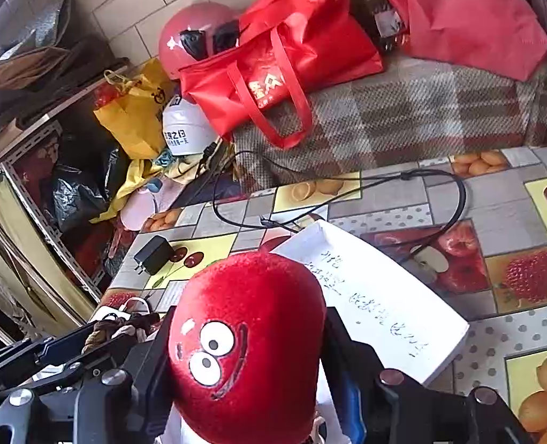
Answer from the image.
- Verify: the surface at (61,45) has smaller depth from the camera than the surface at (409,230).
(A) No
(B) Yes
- (A) No
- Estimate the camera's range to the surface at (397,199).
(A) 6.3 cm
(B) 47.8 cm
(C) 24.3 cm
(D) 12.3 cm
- (B) 47.8 cm
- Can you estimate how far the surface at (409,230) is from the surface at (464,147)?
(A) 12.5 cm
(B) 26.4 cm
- (B) 26.4 cm
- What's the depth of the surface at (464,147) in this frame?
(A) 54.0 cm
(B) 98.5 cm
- (A) 54.0 cm
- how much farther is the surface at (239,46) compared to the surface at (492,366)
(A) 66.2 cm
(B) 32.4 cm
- (B) 32.4 cm
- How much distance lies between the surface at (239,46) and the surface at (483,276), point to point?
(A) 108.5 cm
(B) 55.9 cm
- (B) 55.9 cm
